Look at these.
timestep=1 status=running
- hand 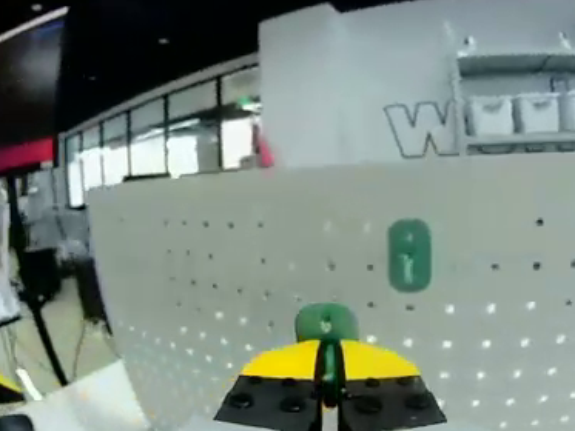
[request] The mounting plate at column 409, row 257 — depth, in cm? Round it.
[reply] 18
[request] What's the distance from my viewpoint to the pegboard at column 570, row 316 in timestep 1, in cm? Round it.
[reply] 14
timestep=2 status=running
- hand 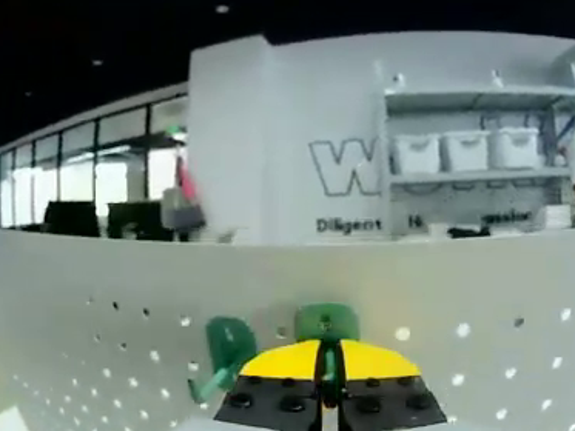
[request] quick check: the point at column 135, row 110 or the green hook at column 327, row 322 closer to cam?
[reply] green hook at column 327, row 322
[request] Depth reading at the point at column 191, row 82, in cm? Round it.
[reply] 280
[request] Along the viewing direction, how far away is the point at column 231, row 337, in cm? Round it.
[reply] 14
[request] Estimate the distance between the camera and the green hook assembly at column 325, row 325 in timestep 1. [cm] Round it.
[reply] 12
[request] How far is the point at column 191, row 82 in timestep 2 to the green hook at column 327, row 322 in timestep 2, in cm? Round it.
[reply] 311
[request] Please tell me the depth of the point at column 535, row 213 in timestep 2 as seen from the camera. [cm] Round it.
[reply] 203
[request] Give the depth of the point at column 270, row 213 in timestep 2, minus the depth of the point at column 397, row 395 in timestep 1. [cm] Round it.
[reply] 269
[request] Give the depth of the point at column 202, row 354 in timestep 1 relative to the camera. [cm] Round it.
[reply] 29
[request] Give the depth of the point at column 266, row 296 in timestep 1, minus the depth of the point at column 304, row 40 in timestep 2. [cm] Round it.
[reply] -248
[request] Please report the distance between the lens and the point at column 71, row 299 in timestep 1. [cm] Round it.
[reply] 295
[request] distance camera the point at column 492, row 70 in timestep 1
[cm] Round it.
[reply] 181
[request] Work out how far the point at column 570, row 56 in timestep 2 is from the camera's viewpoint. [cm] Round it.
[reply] 159
